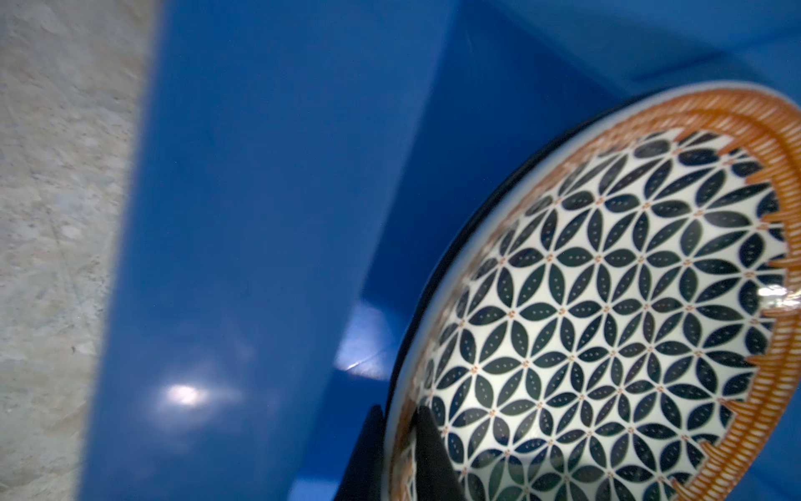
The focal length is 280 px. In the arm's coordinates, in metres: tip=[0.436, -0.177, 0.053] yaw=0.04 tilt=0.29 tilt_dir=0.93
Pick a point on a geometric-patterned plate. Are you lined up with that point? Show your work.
Geometric-patterned plate: pixel (602, 362)
Where the gripper would land: (392, 419)
Gap right in the image: about 0.114 m
Gap up in the image: about -0.011 m (measured parallel to the ground, though from here the point appears above the landing spot)
Image right, in the arm's axes = (cos(yaw), sin(yaw)) = (cos(0.04), sin(0.04)) = (0.999, 0.040)
Image up, in the arm's axes = (-sin(yaw), cos(yaw)) = (-0.040, 0.999)
Move = gap right * image right + gap up * image up = 0.114 * (0.999, 0.040) + (-0.011) * (-0.040, 0.999) = (0.114, -0.006) m
Target = tip + move = (0.436, -0.177) + (0.114, -0.006) = (0.550, -0.183) m
Length of the move = sqrt(0.114^2 + (-0.006)^2) = 0.114 m
Lined up (within 0.02 m)? 0.114 >= 0.02, so no
